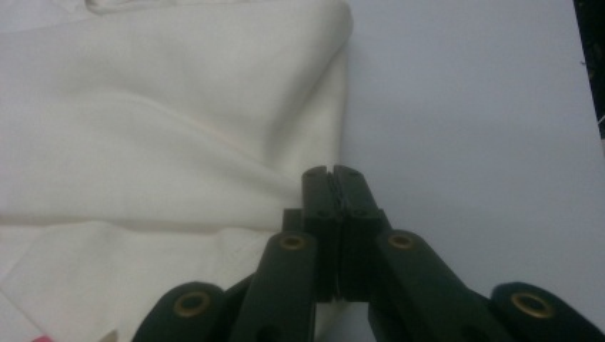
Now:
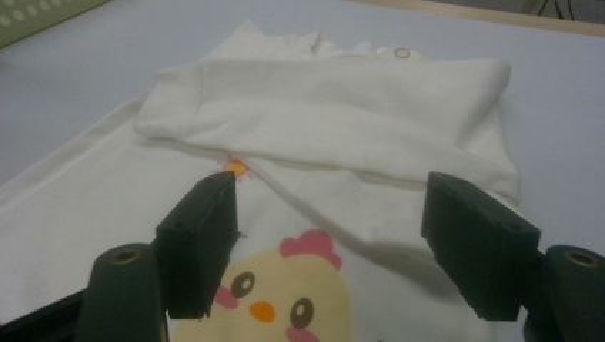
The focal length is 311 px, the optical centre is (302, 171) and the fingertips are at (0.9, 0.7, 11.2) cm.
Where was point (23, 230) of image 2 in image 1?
out of view
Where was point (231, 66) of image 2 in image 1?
out of view
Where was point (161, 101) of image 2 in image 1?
out of view
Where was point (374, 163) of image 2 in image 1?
[143, 205]
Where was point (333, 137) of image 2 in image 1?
[91, 161]
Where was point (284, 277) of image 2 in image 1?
out of view
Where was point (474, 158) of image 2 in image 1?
[289, 185]
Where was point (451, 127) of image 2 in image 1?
[259, 125]
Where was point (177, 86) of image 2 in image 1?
out of view
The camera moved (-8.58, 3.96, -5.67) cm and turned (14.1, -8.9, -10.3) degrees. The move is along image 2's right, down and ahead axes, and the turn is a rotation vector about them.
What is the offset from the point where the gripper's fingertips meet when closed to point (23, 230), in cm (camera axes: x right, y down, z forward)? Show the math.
In image 1: out of view, so can't triangulate
Estimated depth ≈ 17.5 cm
Right of the camera = (x - centre x) * depth / focal length = (23 - 302) * 17.5 / 311 = -15.7 cm
Down from the camera = (y - centre y) * depth / focal length = (230 - 171) * 17.5 / 311 = 3.3 cm
From the fingertips = (right, down, depth) - fingertips = (-15.7, 3.3, 17.5) - (0.9, 0.7, 11.2) = (-16.6, 2.6, 6.3) cm
Between the fingers? no
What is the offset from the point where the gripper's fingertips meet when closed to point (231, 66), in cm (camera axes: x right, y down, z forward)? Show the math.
In image 1: out of view, so can't triangulate
Estimated depth ≈ 23.9 cm
Right of the camera = (x - centre x) * depth / focal length = (231 - 302) * 23.9 / 311 = -5.5 cm
Down from the camera = (y - centre y) * depth / focal length = (66 - 171) * 23.9 / 311 = -8.1 cm
From the fingertips = (right, down, depth) - fingertips = (-5.5, -8.1, 23.9) - (0.9, 0.7, 11.2) = (-6.4, -8.8, 12.7) cm
Between the fingers? no
